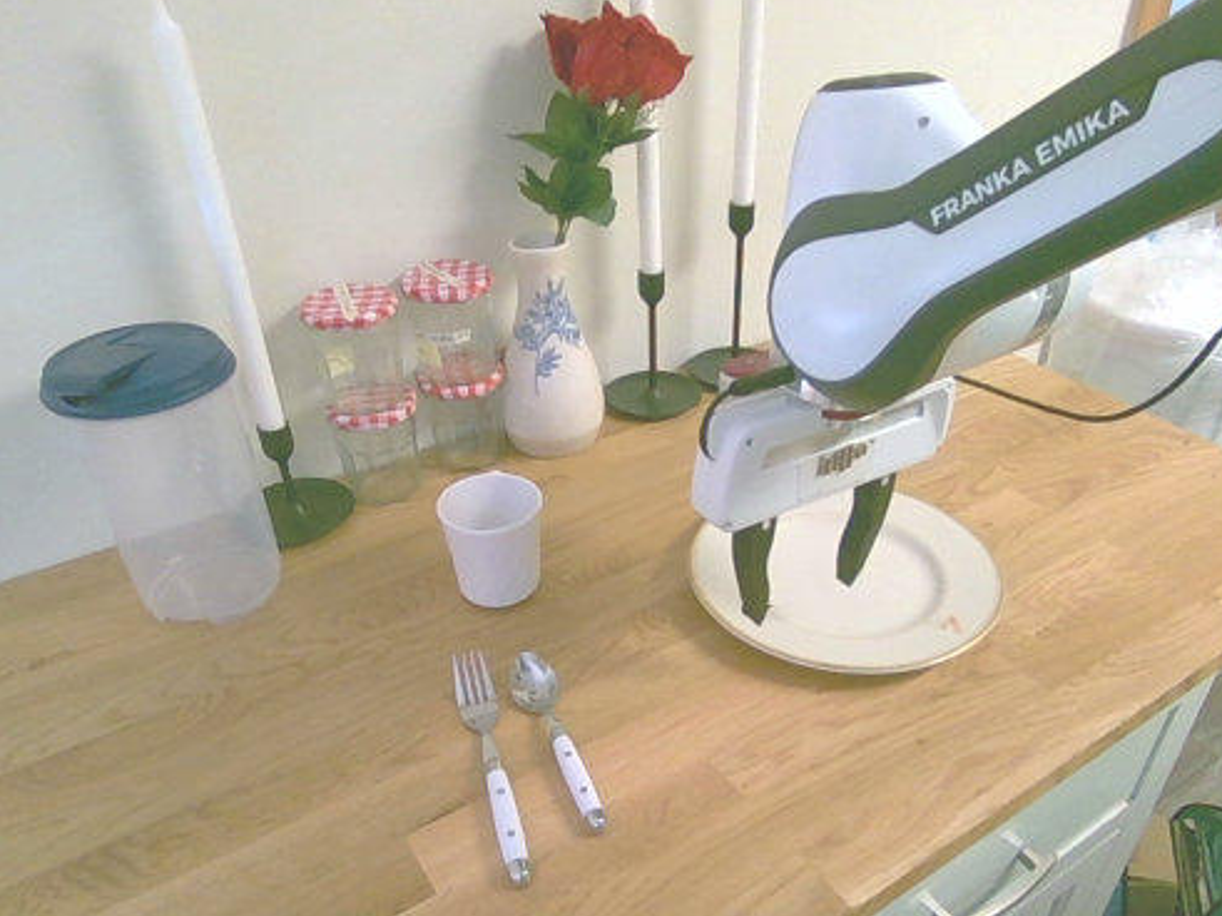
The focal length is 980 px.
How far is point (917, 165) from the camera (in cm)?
50.4
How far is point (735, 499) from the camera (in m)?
0.60
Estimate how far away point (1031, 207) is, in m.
0.37
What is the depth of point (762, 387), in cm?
58.5
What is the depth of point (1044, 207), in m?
0.37
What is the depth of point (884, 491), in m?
0.69
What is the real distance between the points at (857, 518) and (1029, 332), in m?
0.24
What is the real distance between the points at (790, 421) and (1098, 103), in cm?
27.2
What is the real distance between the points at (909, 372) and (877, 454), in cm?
22.4
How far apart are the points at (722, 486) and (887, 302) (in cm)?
19.3
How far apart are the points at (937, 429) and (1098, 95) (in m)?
0.34
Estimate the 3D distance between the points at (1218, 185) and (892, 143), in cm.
20.5
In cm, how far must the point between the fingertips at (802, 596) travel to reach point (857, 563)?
4.7
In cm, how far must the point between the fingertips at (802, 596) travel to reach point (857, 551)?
5.1
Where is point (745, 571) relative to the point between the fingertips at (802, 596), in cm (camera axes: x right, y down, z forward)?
-4.7, -1.9, -4.4
